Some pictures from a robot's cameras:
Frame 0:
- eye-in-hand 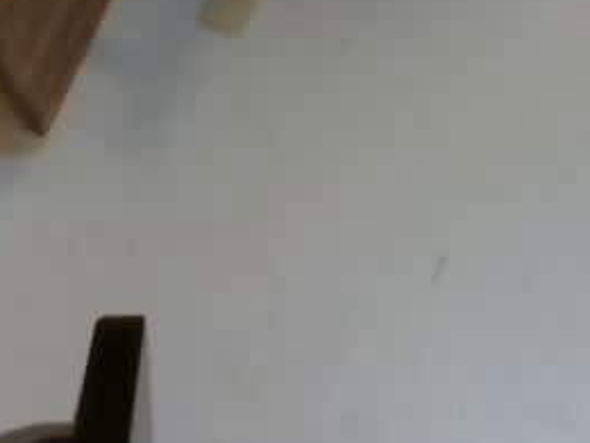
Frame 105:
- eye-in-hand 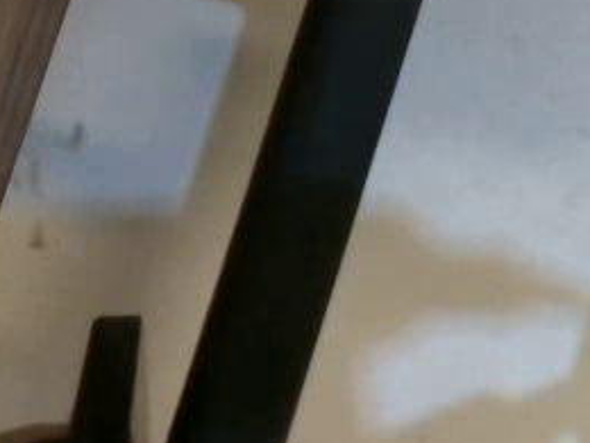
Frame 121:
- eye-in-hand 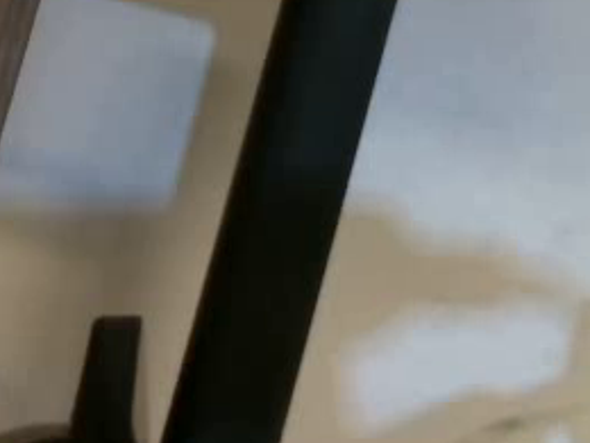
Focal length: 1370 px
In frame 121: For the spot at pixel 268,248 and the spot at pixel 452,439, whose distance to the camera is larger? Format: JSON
{"value": "spot at pixel 452,439"}

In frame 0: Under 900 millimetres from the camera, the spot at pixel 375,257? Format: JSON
{"value": true}

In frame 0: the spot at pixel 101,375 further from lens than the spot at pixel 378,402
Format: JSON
{"value": false}

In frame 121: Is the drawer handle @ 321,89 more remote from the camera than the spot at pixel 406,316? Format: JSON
{"value": false}

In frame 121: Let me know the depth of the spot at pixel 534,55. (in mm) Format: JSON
{"value_mm": 259}

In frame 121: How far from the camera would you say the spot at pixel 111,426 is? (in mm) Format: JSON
{"value_mm": 142}

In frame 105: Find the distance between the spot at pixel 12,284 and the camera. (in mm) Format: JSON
{"value_mm": 254}

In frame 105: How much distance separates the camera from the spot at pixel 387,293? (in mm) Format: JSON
{"value_mm": 257}

